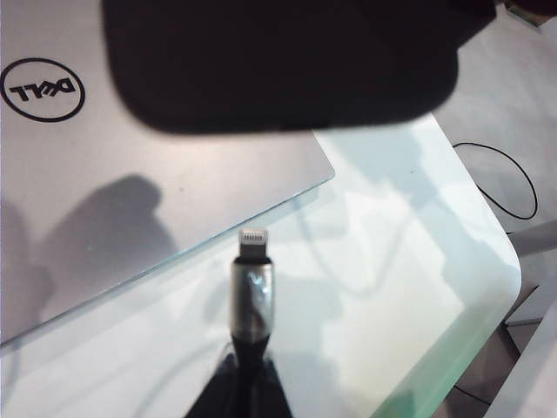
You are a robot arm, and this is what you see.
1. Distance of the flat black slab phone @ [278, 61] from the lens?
0.08 m
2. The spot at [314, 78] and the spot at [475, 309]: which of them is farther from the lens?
the spot at [475, 309]
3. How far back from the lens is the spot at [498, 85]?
2.00 m
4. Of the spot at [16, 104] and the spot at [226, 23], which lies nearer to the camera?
the spot at [226, 23]
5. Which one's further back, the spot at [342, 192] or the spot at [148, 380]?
the spot at [342, 192]
